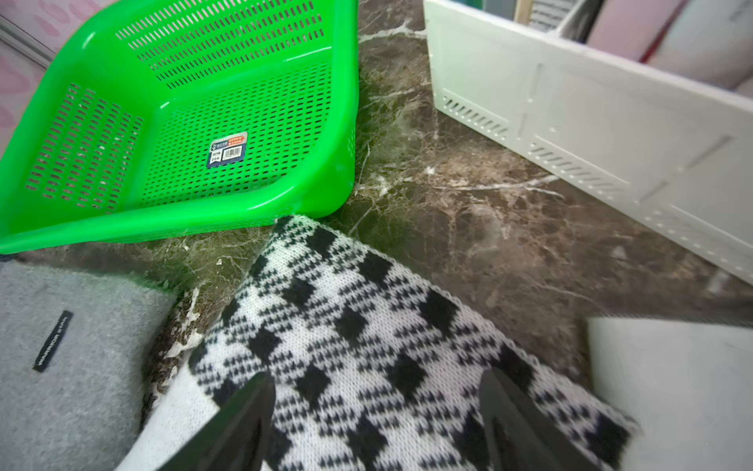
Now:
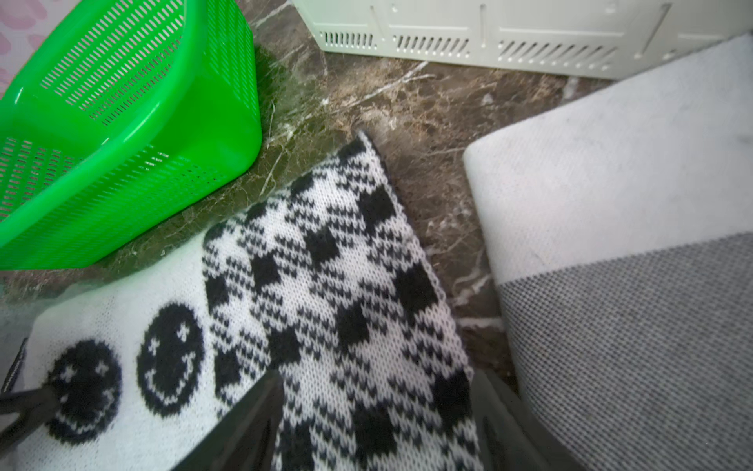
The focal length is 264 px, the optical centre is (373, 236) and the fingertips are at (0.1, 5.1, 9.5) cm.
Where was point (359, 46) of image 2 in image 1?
[484, 128]
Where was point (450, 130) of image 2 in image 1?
[571, 270]
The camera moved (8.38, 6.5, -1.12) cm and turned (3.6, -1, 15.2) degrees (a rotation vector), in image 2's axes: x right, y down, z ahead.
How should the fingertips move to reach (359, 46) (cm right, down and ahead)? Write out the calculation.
In image 1: (484, 128)
Lens distortion: small
With the camera's turn undone = (484, 128) rotated by (-3.6, 1, -15.2) degrees = (457, 121)
Disparity in x = 457 - 359 = 98 px
Pixels from centre = 457 - 373 = 84 px
Depth = (focal length × move right - pixels from centre × move ahead) / disparity = (264 × 8.38 - 84 × (-1.12)) / 98 = (2212.32 - (-94.08)) / 98 = 2306.4 / 98 = 23.5 cm
Right of the camera ≈ -1.3 cm
Down from the camera ≈ -15.8 cm
Offset = (right, down, depth) - fingertips = (-1.3, -15.8, 23.5) - (0.1, 5.1, 9.5) = (-1.4, -20.9, 14.0) cm
Between the fingers? no
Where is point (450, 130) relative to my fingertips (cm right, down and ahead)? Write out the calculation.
In image 1: (571, 270)
Lens distortion: small
With the camera's turn undone = (571, 270) rotated by (-3.6, 1, -15.2) degrees = (583, 232)
Disparity in x = 583 - 450 = 133 px
Pixels from centre = 583 - 373 = 210 px
Depth = (focal length × move right - pixels from centre × move ahead) / disparity = (264 × 8.38 - 210 × (-1.12)) / 133 = (2212.32 - (-235.2)) / 133 = 2447.52 / 133 = 18.4 cm
Right of the camera ≈ 5.4 cm
Down from the camera ≈ -6.8 cm
Offset = (right, down, depth) - fingertips = (5.4, -6.8, 18.4) - (0.1, 5.1, 9.5) = (5.3, -11.9, 8.9) cm
Between the fingers? no
